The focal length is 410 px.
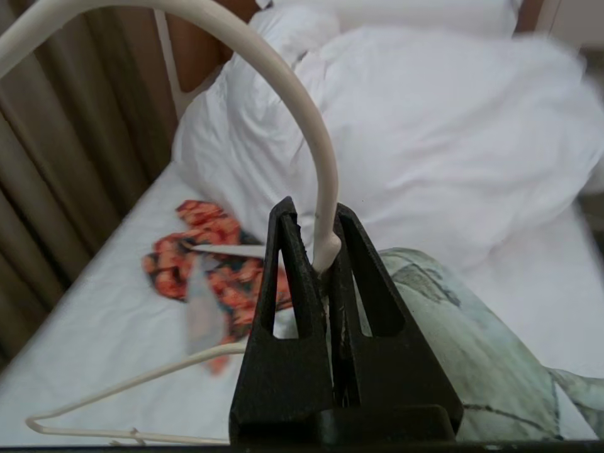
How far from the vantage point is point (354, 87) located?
2.802 ft

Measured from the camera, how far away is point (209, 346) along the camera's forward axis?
0.795 meters

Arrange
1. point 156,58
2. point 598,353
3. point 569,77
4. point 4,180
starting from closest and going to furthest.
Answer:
point 598,353 → point 569,77 → point 4,180 → point 156,58

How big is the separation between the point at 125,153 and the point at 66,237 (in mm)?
504

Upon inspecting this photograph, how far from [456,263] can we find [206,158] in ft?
2.193

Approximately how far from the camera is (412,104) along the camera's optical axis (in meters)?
0.827

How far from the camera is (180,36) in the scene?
134.5cm

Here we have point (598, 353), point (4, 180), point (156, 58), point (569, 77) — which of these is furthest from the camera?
point (156, 58)

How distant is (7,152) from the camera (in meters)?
1.356

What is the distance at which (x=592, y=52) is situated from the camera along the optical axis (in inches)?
53.78

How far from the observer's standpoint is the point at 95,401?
74.3 cm

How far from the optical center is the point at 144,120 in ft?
6.409

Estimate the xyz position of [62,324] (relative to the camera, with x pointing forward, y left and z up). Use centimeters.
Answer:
(87.6, 53.8, -22.0)

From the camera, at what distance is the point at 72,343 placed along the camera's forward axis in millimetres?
839

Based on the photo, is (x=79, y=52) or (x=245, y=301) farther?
(x=79, y=52)

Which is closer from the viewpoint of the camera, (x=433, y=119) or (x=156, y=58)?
(x=433, y=119)

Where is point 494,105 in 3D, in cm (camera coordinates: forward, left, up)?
(85.0, -39.6, 25.0)

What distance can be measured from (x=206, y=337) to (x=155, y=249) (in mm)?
286

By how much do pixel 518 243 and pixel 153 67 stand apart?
1.647 metres

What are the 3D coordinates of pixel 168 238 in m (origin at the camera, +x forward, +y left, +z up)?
(0.968, 0.326, -0.028)

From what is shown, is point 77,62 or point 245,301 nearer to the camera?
point 245,301

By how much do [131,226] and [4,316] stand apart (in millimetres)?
732

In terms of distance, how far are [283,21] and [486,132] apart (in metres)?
0.544
